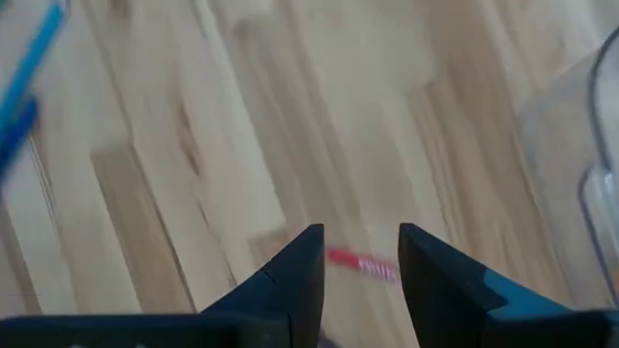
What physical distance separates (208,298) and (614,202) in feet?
0.913

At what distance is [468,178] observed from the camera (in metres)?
0.226

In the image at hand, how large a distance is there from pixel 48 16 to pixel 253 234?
0.777 ft

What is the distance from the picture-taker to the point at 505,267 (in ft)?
0.729

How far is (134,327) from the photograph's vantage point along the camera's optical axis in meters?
0.035

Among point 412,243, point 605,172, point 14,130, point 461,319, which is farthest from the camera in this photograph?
point 14,130

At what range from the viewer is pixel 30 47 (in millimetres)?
297

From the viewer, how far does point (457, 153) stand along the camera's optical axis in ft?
0.747

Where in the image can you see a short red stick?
[363,266]

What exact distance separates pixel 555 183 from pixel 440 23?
125 mm

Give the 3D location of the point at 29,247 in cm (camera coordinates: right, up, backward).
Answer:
(-22.8, -6.0, -30.3)

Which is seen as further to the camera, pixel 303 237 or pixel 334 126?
pixel 334 126

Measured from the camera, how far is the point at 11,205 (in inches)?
12.02

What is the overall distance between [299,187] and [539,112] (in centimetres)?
16.3

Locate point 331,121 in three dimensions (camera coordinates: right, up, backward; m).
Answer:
(0.016, 0.036, -0.246)

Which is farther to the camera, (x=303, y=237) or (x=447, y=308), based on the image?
(x=303, y=237)

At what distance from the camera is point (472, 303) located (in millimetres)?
61

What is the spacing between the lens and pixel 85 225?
291mm
